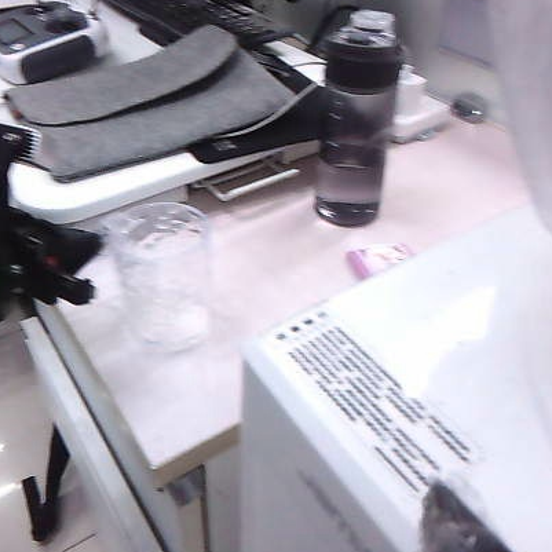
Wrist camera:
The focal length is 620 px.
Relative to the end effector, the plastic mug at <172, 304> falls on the left.
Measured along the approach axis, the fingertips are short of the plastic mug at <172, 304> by 325 mm.
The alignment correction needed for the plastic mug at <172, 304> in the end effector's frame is 48 mm left and 215 mm down.
